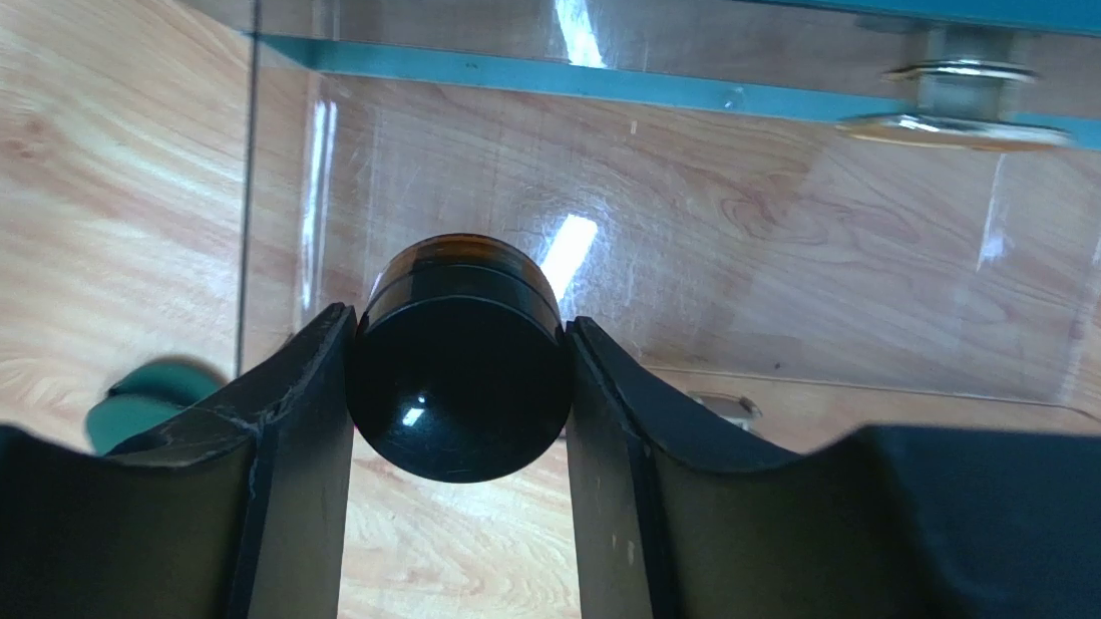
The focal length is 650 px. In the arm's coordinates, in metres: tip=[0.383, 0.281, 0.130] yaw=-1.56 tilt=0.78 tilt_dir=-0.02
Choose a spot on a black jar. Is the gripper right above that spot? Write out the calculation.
Black jar: pixel (459, 378)
Going straight down, the gripper lands at: (464, 330)
Offset right in the image ≈ -0.002 m
Offset up in the image ≈ -0.005 m
Image right, in the arm's axes = (cos(yaw), sin(yaw)) = (cos(-1.56), sin(-1.56)) = (0.011, -1.000)
Image up, in the arm's axes = (-sin(yaw), cos(yaw)) = (1.000, 0.011)
Move = offset right × image right + offset up × image up = -0.002 × (0.011, -1.000) + (-0.005) × (1.000, 0.011) = (-0.005, 0.002) m
New position = tip + move = (0.383, 0.281) + (-0.005, 0.002) = (0.378, 0.283) m
Length of the move = √((-0.005)² + 0.002²) = 0.005 m
Lined up (within 0.02 m)? 0.005 < 0.02, so yes
